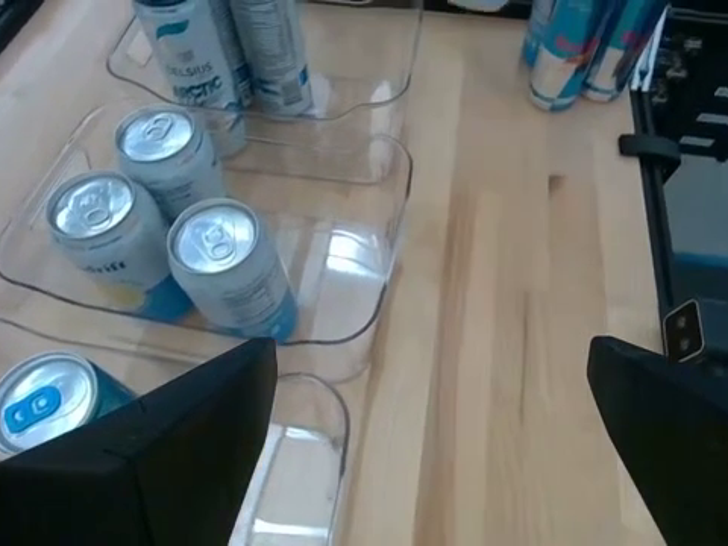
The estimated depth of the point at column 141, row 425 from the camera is 67 millimetres.
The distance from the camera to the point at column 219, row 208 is 316 millimetres.
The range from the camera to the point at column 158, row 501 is 64 millimetres.
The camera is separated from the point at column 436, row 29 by 593 millimetres.
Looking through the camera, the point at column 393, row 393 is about 374 millimetres away.
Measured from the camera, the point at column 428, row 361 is 385 millimetres away.
